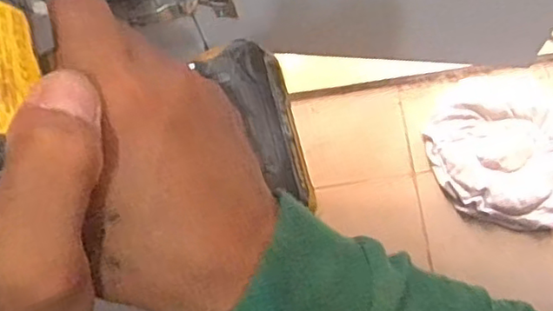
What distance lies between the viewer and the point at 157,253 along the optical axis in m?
0.23

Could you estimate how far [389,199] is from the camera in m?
0.77

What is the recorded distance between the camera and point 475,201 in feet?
2.36

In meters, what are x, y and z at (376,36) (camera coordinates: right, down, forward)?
(0.094, -0.110, 0.557)

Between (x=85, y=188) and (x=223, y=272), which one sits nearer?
(x=85, y=188)

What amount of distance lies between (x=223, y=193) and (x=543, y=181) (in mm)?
595

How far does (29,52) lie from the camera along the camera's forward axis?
211 millimetres

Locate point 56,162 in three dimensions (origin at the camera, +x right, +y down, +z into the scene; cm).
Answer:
(-5.9, 0.2, 18.1)

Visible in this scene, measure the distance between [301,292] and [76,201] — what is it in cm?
9.3

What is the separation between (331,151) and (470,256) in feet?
0.73

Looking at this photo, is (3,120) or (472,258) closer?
(3,120)

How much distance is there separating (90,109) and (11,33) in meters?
0.04

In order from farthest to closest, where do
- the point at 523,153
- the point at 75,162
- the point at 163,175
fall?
the point at 523,153, the point at 163,175, the point at 75,162

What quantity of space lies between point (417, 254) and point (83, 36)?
0.59m

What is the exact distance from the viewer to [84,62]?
22.5cm

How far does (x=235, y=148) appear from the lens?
0.830 ft

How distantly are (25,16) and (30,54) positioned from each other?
1.3 cm

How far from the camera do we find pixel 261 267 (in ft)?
0.79

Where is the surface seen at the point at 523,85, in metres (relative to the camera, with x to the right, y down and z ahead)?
(0.322, -0.091, 0.756)

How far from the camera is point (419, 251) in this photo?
0.75 metres

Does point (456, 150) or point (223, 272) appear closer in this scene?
point (223, 272)

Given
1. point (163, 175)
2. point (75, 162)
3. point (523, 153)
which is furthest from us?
point (523, 153)

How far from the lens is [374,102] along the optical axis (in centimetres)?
80.1
